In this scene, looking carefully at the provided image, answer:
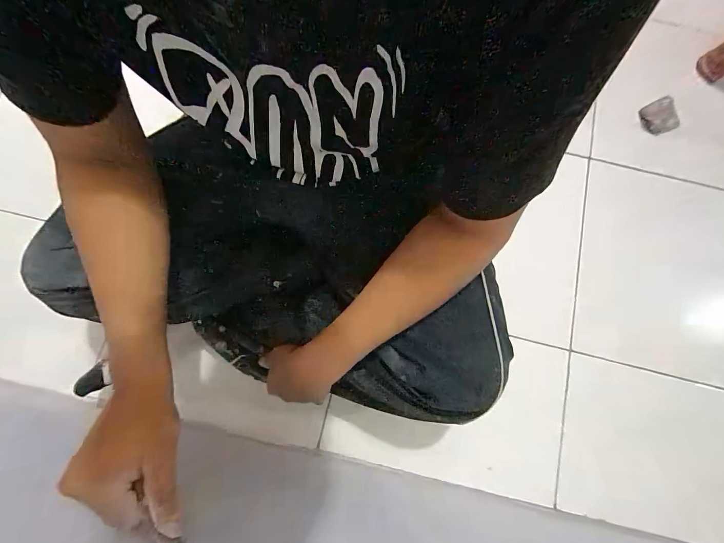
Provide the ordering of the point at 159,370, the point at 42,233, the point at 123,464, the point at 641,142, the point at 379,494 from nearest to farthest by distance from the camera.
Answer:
the point at 123,464, the point at 159,370, the point at 42,233, the point at 379,494, the point at 641,142

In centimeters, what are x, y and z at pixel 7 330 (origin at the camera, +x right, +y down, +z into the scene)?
(-61.3, 10.2, 55.1)

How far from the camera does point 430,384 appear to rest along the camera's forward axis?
14.84 inches

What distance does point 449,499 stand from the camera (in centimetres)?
67.4

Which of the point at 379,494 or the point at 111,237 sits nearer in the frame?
the point at 111,237

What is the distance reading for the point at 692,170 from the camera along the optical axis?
99.5 cm

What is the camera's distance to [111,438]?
26.4 centimetres

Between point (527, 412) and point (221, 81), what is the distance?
707 mm

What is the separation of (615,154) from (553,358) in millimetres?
1168

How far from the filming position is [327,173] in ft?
1.317

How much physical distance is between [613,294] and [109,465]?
170.2 cm

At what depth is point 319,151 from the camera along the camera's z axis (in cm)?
36.4

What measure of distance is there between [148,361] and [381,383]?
0.261 m

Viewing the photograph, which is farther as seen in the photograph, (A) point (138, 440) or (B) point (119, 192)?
(B) point (119, 192)

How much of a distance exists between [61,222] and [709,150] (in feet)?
5.246

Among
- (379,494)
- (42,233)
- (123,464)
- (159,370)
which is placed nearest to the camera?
(123,464)

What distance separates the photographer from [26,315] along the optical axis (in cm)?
57.6

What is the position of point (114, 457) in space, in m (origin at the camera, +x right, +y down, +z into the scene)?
(-0.200, 0.151, 0.258)

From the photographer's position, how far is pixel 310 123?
326 mm

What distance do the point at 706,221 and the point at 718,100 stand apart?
1.404 feet

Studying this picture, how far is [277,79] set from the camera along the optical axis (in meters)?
0.260

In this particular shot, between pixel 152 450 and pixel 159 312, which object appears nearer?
pixel 152 450

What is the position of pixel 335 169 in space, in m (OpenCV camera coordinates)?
(-0.033, -0.127, 0.395)
